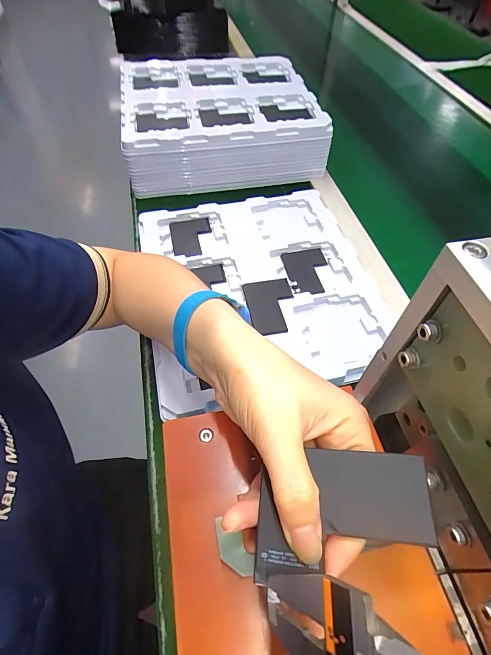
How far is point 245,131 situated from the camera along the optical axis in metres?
0.527

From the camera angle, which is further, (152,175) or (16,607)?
(152,175)

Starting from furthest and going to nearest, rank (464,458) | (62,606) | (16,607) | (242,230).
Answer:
(242,230), (62,606), (16,607), (464,458)

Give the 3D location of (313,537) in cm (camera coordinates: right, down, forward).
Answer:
(2.9, 9.1, 15.1)

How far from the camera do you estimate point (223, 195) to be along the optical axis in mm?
595

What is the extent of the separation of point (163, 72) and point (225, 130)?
0.861 ft

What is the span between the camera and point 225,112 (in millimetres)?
576

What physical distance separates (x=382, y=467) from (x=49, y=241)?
0.979 feet

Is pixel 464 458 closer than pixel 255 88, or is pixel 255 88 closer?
pixel 464 458

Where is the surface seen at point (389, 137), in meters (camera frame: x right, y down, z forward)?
(0.355, -0.468, 0.863)

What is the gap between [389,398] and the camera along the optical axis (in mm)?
233

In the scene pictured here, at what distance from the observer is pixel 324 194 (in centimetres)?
58.1

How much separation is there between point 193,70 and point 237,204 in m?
0.341

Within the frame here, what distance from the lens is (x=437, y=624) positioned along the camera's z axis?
0.579 feet

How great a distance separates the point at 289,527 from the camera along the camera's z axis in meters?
0.151

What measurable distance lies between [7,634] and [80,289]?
0.230m

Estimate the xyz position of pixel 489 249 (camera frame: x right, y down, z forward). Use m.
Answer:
(0.099, -0.031, 0.141)

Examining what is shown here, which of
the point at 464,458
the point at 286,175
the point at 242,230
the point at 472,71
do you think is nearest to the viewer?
the point at 464,458

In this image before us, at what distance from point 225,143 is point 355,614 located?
559 mm

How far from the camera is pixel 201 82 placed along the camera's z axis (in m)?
0.641

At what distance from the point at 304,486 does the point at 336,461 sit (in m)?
0.029

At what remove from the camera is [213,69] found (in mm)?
669
